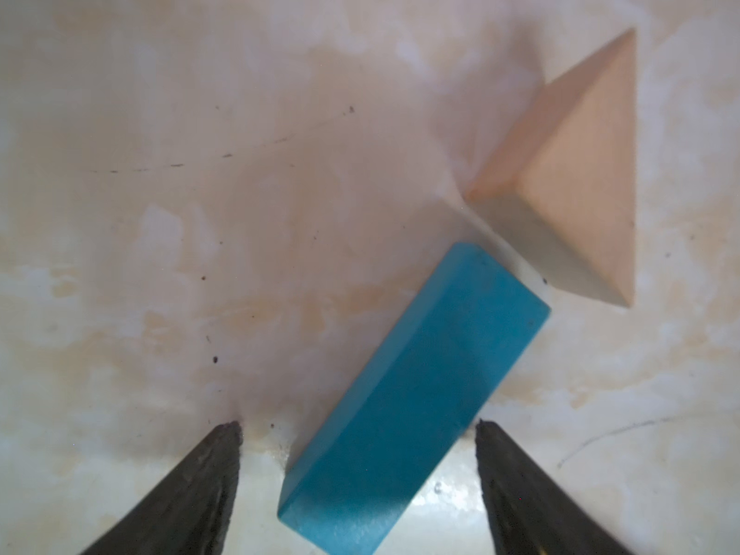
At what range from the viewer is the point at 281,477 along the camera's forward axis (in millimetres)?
99

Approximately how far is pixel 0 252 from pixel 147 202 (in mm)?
42

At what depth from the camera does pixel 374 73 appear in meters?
0.085

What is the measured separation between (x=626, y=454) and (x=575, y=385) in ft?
0.104

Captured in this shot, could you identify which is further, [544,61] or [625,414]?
[625,414]

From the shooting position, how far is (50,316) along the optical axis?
0.273 ft

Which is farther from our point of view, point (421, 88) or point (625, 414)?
point (625, 414)

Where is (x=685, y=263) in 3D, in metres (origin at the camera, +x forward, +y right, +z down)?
(0.106, 0.101, -0.004)

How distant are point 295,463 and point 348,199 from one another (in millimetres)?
78

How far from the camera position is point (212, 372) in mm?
91

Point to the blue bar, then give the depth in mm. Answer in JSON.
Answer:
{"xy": [423, 375], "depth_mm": 85}

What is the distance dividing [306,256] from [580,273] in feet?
0.235

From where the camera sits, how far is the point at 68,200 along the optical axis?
8.0cm

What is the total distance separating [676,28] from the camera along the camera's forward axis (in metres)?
0.095

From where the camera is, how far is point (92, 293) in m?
0.084

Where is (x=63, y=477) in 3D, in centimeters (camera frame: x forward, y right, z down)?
(9.0, -9.3, 5.7)

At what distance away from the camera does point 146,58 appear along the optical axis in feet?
0.255

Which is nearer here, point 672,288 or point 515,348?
point 515,348

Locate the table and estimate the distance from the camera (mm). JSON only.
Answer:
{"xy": [97, 193], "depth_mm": 80}
